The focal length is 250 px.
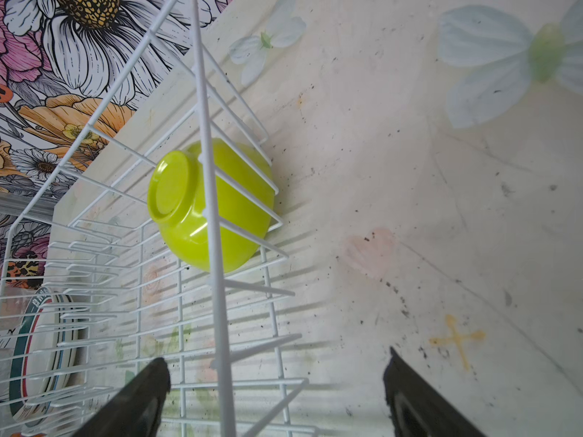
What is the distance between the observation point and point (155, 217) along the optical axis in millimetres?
176

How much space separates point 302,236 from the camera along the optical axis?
0.673 ft

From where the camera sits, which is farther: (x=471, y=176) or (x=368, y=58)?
(x=368, y=58)

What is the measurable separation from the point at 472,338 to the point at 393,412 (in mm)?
79

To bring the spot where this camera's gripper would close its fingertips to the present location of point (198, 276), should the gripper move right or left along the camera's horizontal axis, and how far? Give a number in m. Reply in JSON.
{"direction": "left", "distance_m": 0.098}

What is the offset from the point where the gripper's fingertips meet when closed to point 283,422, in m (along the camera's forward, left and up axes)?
(0.087, -0.001, -0.090)

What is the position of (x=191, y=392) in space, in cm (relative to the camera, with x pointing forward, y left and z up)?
(23.4, 10.2, -16.6)

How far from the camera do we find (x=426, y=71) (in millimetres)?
181

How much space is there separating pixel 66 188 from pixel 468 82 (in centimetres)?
87.9

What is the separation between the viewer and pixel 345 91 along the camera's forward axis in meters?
0.213

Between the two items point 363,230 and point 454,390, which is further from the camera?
point 363,230

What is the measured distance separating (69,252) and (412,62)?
27.47 inches

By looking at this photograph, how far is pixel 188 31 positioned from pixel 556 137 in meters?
0.452

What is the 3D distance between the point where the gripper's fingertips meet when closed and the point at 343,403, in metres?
0.101

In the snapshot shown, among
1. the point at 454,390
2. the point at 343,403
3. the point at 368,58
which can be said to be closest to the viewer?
the point at 454,390

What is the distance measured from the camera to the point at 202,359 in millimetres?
236

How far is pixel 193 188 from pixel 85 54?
404 mm

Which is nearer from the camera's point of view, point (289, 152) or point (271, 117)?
point (289, 152)

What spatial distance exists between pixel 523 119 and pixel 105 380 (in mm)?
517

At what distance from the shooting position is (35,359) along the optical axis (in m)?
0.415

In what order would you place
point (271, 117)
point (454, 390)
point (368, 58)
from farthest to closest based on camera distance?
point (271, 117) → point (368, 58) → point (454, 390)

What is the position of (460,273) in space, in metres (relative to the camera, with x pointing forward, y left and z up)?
(0.145, -0.095, -0.030)

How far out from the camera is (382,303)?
162 mm

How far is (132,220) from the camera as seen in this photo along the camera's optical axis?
0.380m

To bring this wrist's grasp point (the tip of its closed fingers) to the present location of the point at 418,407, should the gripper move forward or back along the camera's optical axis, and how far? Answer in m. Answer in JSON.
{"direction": "back", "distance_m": 0.021}

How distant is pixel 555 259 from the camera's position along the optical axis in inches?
5.01

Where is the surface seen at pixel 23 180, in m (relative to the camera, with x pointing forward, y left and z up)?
(0.588, 0.688, 0.092)
